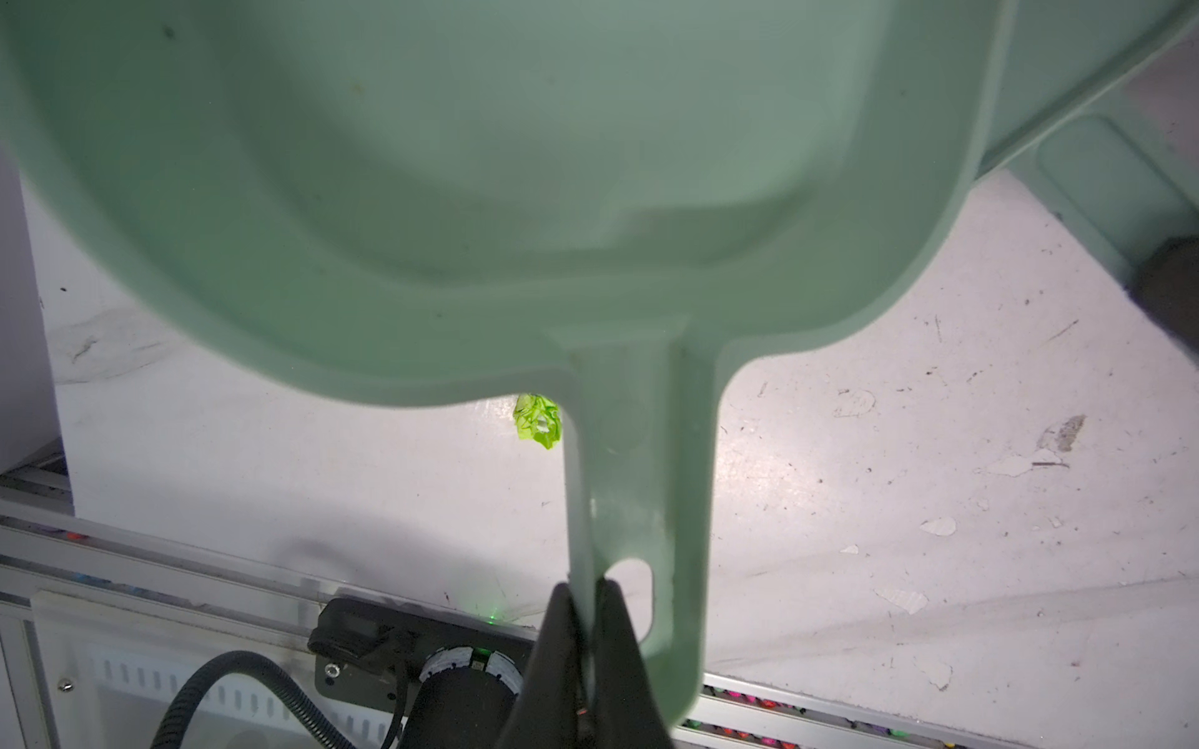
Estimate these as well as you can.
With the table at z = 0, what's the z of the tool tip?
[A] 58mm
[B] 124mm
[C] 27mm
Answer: [B] 124mm
